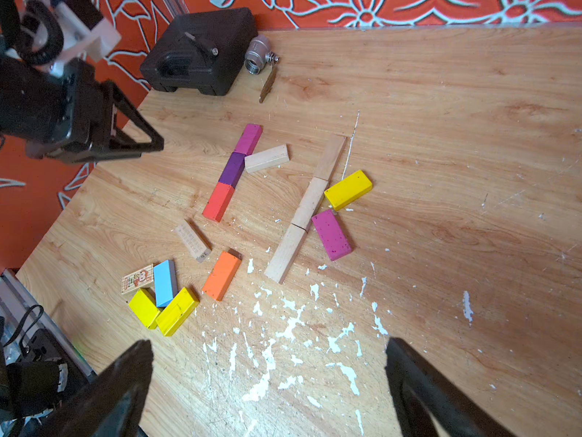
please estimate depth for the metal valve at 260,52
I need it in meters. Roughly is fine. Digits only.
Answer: 0.49
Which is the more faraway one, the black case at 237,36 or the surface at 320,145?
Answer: black case at 237,36
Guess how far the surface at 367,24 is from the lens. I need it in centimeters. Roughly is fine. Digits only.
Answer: 51
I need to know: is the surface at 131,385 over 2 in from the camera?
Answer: yes
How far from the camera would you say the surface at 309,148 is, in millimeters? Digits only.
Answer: 410
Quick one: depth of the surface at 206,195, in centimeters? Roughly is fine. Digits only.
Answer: 42
